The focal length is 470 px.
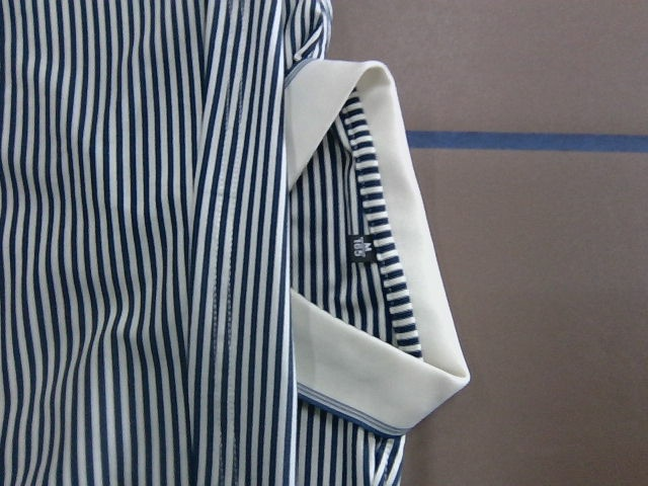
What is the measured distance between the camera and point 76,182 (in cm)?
23.1

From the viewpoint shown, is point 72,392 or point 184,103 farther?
point 184,103

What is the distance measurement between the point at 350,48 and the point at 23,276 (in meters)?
0.204

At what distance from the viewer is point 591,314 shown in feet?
0.790

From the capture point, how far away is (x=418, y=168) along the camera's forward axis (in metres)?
0.249

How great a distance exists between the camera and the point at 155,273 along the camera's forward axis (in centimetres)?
22.7

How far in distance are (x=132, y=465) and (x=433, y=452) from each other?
14.1cm

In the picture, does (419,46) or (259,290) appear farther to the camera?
(419,46)

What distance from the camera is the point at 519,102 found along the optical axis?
259 mm

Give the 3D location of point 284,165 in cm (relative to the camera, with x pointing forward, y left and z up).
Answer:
(22.6, 2.0, 3.7)

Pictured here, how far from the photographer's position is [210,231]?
0.730 ft

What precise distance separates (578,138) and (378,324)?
15.2cm

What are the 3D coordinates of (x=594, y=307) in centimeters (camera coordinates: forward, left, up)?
(24.1, -13.9, -3.4)

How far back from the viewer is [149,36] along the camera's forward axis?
0.247 metres

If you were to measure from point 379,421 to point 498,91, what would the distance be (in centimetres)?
18.6

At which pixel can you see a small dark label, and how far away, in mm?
(361, 247), 229 mm

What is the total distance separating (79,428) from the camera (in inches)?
8.31

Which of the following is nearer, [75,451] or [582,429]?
[75,451]
